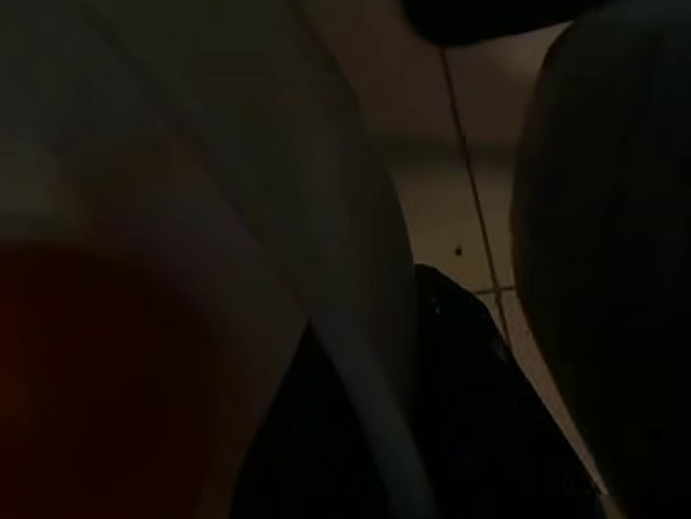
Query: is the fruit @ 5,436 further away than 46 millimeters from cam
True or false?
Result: true
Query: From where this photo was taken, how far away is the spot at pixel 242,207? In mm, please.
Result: 62 millimeters
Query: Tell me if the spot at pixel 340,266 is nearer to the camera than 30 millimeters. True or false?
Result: false
